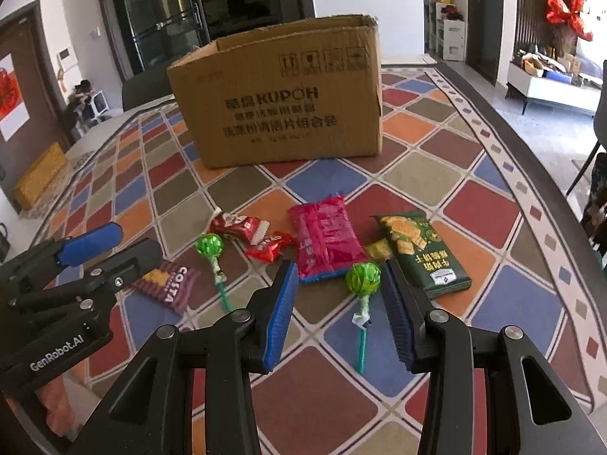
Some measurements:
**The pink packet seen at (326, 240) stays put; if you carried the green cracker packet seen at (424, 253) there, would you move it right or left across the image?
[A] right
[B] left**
B

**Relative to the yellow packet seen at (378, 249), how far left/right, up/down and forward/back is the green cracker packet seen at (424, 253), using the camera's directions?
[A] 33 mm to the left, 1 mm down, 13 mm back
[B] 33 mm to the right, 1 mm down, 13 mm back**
B

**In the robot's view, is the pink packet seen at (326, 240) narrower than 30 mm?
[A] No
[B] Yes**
A

